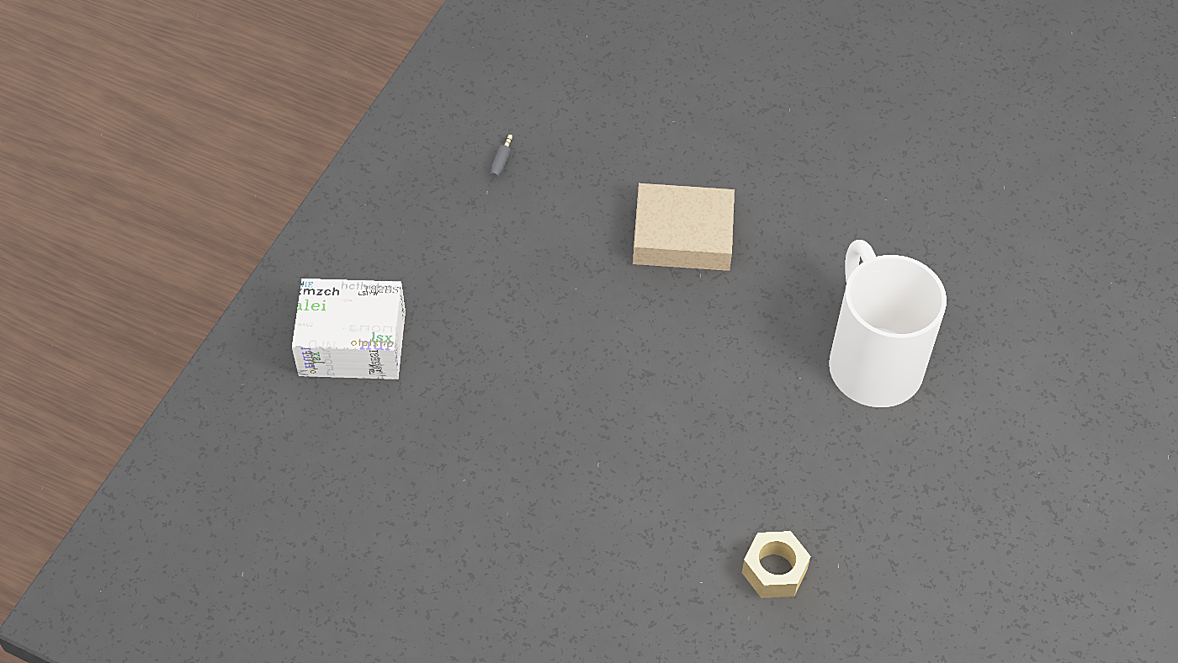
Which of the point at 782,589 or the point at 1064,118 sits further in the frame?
the point at 1064,118

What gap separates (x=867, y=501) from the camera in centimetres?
122.7

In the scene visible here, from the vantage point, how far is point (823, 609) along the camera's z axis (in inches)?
46.54

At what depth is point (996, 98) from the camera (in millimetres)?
1428

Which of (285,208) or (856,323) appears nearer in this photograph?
(856,323)

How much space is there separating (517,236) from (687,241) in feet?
0.432

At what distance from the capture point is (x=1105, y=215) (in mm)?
1364

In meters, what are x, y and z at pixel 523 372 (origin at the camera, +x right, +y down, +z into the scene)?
(-0.047, 0.029, 1.281)

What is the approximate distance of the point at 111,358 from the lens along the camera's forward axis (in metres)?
2.181

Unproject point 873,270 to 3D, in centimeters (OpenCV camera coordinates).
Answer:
(19.8, -4.2, 123.6)

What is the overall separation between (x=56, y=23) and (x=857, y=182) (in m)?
1.490

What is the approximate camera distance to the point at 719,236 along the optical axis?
132.0cm

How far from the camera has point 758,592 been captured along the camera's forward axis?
118.5 cm

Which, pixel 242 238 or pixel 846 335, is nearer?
pixel 846 335

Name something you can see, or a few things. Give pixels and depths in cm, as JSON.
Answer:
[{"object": "mug", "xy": [890, 309], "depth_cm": 127.8}, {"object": "box", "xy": [349, 328], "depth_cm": 125.3}]

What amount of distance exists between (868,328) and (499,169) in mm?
336

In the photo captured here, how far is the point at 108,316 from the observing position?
87.18 inches

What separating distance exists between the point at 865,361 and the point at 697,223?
18.0 cm
